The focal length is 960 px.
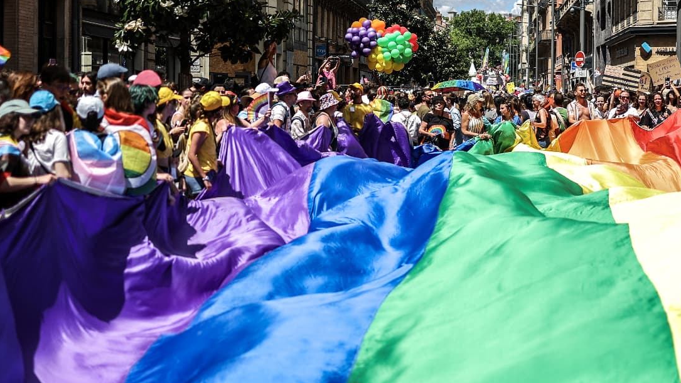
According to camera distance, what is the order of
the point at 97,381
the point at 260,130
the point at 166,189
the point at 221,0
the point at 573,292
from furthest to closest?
the point at 221,0
the point at 260,130
the point at 166,189
the point at 97,381
the point at 573,292

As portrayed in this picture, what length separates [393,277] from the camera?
4.83 meters

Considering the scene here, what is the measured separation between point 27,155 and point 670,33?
37041mm

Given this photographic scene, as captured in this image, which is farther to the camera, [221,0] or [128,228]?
[221,0]

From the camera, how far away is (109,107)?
7.48 m

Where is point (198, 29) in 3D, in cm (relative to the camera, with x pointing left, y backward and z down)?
(238, -1637, -272)

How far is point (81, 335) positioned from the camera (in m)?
5.59

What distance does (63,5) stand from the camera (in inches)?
856

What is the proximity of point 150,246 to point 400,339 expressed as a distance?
3.29 meters

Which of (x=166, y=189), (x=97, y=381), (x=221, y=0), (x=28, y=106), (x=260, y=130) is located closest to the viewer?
(x=97, y=381)

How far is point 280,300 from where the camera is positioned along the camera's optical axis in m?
4.64

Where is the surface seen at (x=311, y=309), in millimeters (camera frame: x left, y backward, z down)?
(126, -4360, 525)

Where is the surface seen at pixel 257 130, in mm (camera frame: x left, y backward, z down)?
(890, -10506, -665)

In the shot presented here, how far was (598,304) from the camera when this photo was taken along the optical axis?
3297 mm

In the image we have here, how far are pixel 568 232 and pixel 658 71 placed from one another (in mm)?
22562

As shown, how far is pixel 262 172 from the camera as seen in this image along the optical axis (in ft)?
33.0

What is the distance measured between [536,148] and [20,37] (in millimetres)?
11939

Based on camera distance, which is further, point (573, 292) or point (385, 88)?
point (385, 88)

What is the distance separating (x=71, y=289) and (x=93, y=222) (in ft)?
1.92

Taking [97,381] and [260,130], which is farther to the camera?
[260,130]

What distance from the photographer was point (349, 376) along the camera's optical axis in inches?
148

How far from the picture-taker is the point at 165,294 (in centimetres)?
655

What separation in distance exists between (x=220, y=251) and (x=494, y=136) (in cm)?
795
